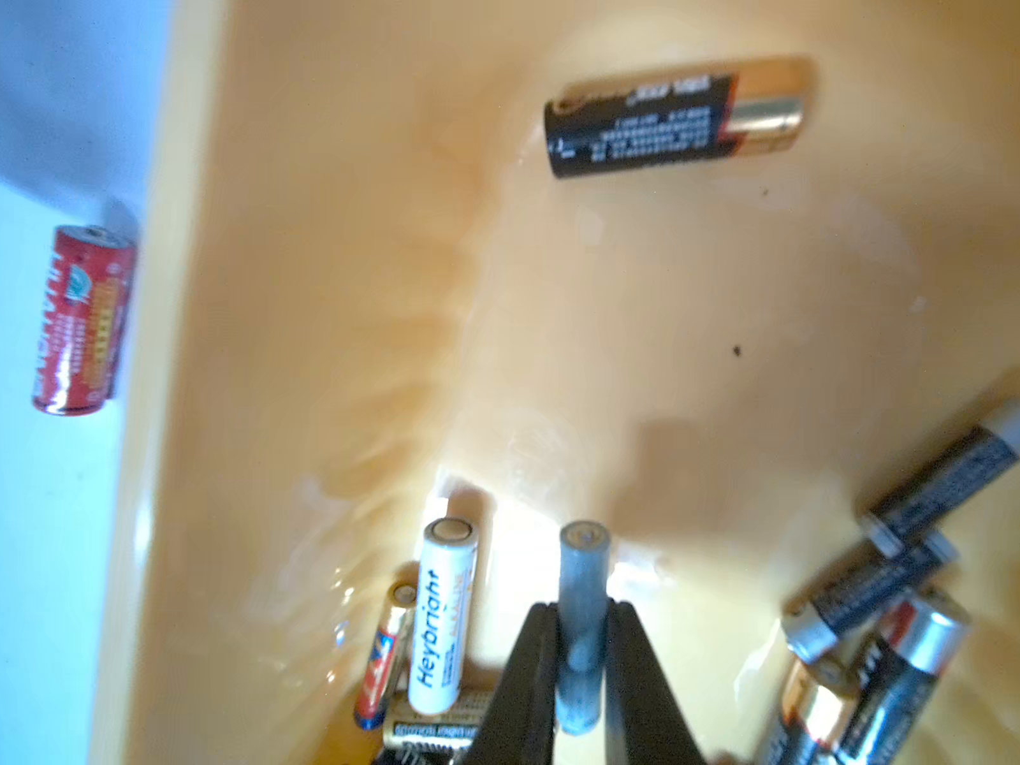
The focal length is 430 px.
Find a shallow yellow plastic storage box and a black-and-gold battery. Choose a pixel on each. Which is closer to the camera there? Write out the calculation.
Shallow yellow plastic storage box: at (458, 341), depth ≈ 10.6 cm
Black-and-gold battery: at (717, 109), depth ≈ 7.9 cm
Comparison: 7.9 < 10.6
Answer: black-and-gold battery
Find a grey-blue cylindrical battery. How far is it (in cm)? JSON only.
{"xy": [1015, 428], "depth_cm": 9.1}
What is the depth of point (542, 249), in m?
0.10
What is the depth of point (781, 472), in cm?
10.3
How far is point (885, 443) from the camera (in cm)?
9.9
